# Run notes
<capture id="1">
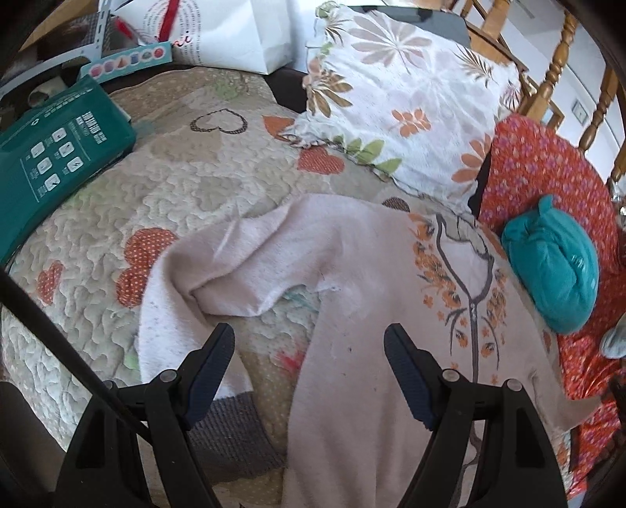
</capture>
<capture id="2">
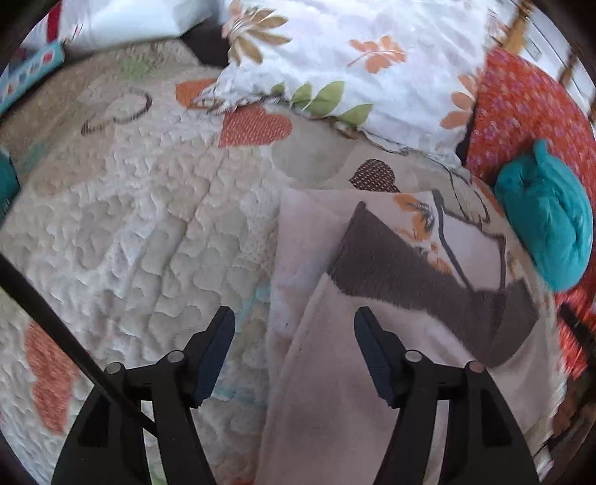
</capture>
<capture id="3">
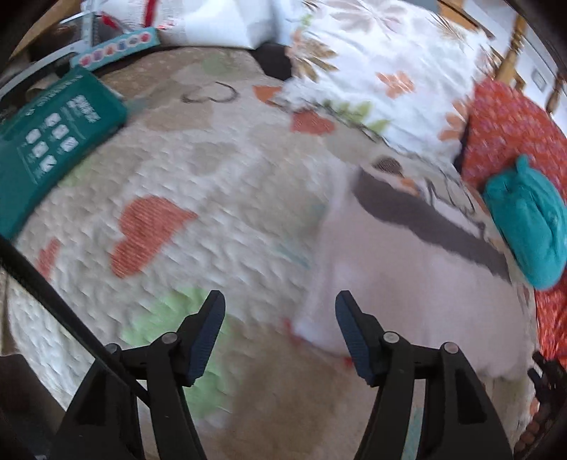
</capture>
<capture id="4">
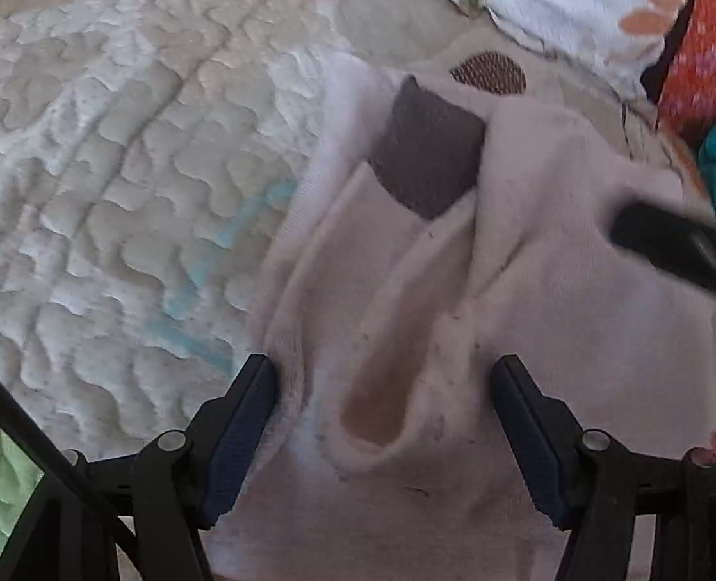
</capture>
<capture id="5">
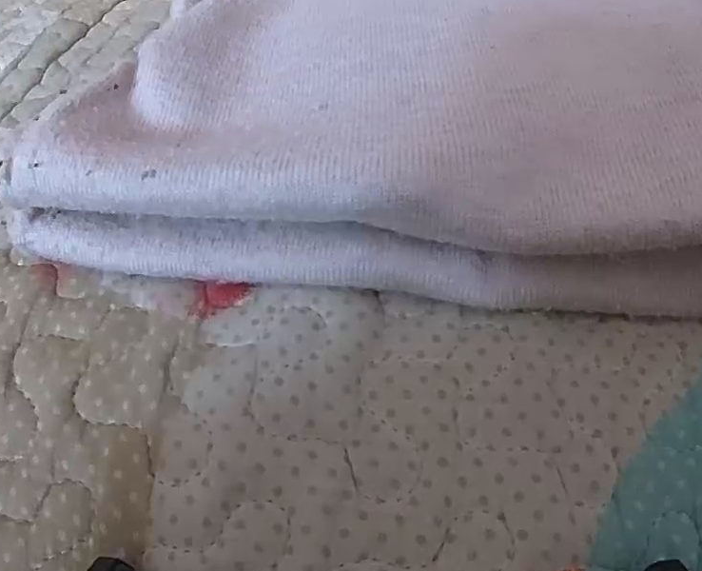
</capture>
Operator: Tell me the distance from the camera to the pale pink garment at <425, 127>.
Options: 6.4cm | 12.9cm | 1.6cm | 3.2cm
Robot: 12.9cm
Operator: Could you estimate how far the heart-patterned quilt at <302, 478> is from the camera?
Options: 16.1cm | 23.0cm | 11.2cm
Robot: 11.2cm
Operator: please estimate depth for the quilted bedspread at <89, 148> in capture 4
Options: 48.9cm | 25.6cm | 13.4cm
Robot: 13.4cm
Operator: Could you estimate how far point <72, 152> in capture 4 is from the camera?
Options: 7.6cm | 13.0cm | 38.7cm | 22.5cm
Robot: 13.0cm
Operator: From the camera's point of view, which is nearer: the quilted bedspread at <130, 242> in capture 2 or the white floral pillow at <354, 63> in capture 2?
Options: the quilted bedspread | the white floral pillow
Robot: the quilted bedspread
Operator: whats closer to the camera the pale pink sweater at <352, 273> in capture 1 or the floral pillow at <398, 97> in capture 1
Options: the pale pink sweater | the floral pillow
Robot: the pale pink sweater
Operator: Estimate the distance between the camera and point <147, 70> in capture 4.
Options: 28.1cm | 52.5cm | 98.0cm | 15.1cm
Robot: 15.1cm
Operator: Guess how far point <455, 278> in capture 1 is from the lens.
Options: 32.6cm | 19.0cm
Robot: 32.6cm
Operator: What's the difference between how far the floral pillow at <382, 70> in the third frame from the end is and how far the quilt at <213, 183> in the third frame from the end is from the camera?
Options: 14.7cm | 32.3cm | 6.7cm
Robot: 6.7cm
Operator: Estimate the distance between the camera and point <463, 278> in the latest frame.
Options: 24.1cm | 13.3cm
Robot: 13.3cm
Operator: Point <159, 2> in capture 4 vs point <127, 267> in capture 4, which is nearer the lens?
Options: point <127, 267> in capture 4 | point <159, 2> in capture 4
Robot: point <127, 267> in capture 4
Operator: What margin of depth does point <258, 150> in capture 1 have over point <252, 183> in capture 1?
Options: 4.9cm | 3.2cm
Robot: 4.9cm
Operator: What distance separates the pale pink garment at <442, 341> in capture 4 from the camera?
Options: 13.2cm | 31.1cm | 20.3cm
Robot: 13.2cm
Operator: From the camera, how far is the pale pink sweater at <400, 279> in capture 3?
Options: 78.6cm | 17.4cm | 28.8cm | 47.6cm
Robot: 17.4cm
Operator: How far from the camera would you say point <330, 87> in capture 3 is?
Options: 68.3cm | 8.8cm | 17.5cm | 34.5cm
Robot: 34.5cm
